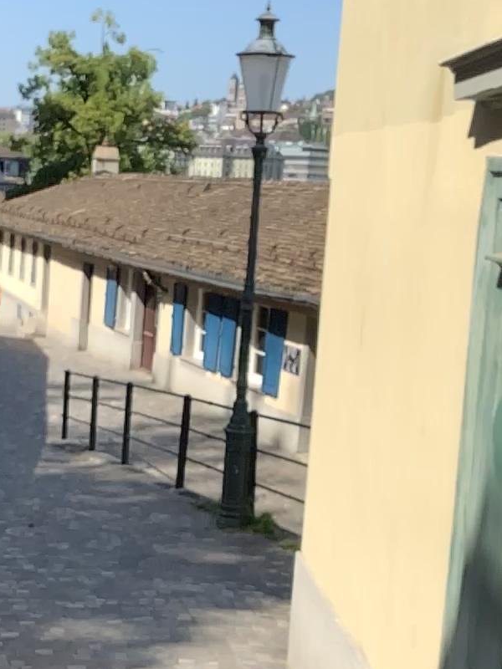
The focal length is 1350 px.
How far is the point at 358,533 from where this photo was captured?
4.67 metres

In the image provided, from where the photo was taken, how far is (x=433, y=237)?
403 cm

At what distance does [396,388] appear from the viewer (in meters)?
4.39

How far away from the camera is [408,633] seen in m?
4.01

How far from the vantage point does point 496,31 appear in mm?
3366
